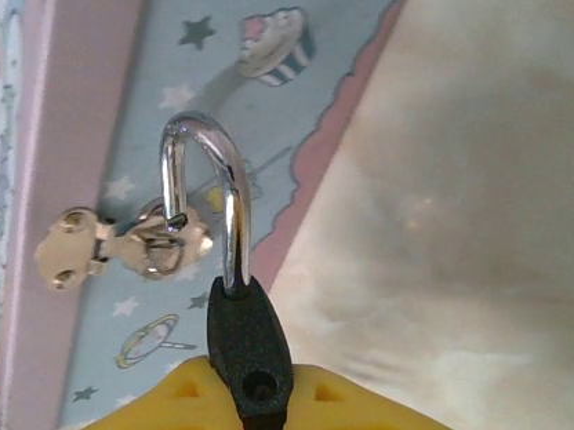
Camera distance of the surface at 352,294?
0.138 meters
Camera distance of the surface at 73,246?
0.109 meters
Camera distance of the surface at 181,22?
0.089 meters
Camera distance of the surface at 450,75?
0.111 meters
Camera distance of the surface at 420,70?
0.116 meters
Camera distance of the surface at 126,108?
0.095 meters
